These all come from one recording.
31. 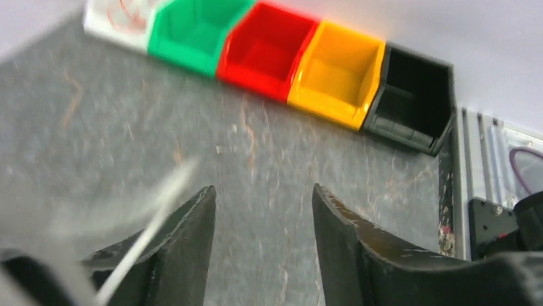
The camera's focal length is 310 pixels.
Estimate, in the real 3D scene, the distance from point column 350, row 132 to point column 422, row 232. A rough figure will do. 18 centimetres
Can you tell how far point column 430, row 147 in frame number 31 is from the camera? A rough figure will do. 47 centimetres
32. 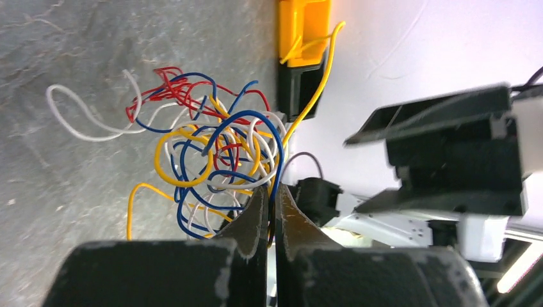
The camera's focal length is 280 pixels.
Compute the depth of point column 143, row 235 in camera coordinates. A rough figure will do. 24 centimetres
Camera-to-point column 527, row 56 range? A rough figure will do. 56 centimetres
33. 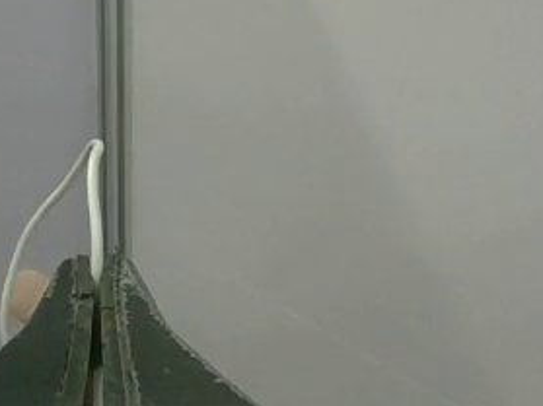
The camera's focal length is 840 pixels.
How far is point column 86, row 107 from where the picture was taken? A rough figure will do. 98 centimetres
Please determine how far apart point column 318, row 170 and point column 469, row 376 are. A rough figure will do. 21 centimetres
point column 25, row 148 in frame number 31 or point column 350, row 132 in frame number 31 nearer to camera Point column 25, row 148 in frame number 31
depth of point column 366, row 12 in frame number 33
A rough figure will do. 70 centimetres
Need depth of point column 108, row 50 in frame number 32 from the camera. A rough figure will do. 18 centimetres
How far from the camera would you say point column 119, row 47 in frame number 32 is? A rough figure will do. 18 centimetres
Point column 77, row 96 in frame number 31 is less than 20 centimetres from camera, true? No
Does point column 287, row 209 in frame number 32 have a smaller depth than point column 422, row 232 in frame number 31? Yes
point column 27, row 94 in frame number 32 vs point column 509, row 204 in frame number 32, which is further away Point column 509, row 204 in frame number 32
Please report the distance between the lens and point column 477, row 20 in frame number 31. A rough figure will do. 48 centimetres
